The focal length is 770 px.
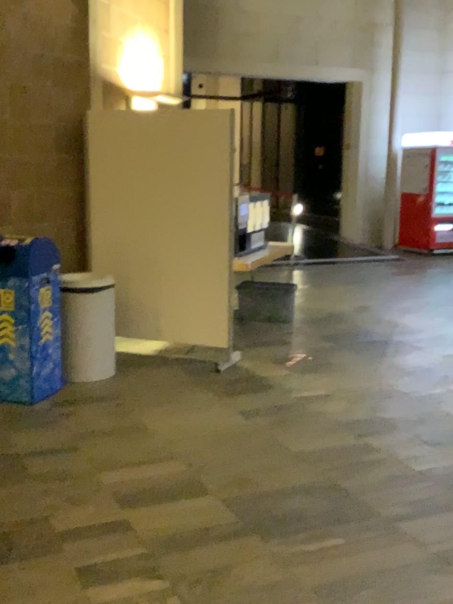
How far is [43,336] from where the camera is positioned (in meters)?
4.90

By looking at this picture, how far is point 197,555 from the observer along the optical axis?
305 centimetres

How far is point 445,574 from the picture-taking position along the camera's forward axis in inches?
116

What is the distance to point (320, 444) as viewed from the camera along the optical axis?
4.25 m

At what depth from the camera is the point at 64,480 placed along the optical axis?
375 cm

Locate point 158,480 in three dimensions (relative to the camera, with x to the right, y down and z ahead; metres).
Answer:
(-0.33, 0.87, 3.76)

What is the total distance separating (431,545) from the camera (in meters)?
3.17

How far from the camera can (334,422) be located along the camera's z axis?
4572mm

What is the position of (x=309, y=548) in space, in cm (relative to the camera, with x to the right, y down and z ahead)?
(33, 100, 313)

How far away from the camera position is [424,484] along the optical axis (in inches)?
148

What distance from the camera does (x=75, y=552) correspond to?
306cm
